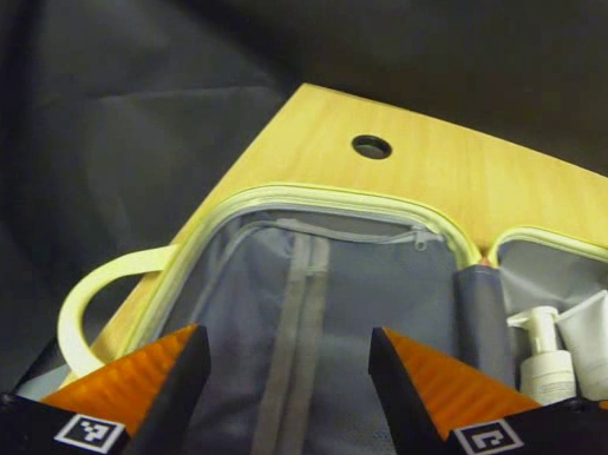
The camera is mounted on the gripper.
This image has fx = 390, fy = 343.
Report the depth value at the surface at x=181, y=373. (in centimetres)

~11.2 cm.

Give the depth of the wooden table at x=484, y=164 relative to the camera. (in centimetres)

~50.2 cm.

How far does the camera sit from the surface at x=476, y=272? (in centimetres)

~27.9 cm.

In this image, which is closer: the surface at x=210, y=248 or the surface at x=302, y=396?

The surface at x=302, y=396.

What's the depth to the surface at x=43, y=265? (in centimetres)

~57.7 cm.

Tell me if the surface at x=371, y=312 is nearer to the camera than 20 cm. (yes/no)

No.

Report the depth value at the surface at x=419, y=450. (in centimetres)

~8.1 cm.

